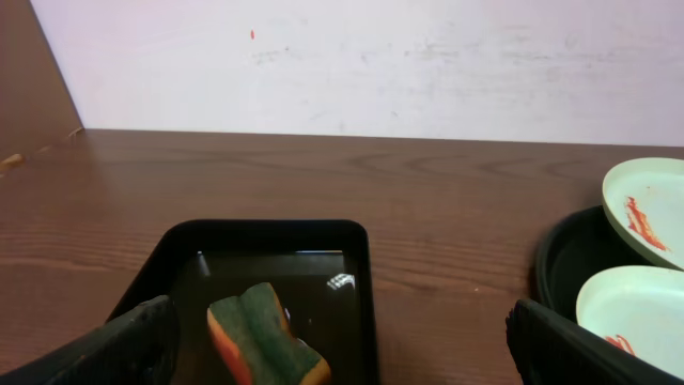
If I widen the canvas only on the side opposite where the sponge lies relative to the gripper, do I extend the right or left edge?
Right

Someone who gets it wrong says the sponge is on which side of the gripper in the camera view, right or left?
Right

